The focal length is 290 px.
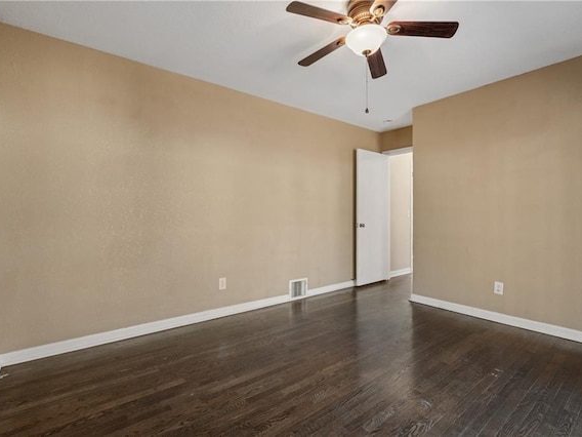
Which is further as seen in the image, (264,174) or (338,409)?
(264,174)

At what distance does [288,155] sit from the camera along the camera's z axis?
3937 mm

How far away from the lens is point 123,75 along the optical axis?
2.78 m

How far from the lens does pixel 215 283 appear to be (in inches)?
130

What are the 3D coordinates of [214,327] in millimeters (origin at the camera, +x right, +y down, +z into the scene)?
(-775, 1115, 3031)

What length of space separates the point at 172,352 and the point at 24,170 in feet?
6.06

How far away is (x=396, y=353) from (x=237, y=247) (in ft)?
6.55

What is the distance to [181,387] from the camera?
2002 mm

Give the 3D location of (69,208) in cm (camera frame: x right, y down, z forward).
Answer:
(-185, -8, 252)

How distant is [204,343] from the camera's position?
8.78 feet

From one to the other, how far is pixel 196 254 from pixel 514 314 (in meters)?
3.40

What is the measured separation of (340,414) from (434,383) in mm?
761

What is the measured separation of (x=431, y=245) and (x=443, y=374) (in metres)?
1.95

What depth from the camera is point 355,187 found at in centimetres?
470

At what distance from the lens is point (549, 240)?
2763mm

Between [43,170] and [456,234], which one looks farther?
[456,234]

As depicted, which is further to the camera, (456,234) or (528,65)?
(456,234)

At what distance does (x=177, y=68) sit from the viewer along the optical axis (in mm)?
2951

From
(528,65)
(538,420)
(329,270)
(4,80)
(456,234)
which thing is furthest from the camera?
(329,270)

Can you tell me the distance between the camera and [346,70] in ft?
9.56

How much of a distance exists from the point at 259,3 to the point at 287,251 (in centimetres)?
271

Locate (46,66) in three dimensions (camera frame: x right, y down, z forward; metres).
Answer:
(-1.98, -1.23, 2.45)

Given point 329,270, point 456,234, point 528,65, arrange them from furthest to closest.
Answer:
point 329,270 → point 456,234 → point 528,65
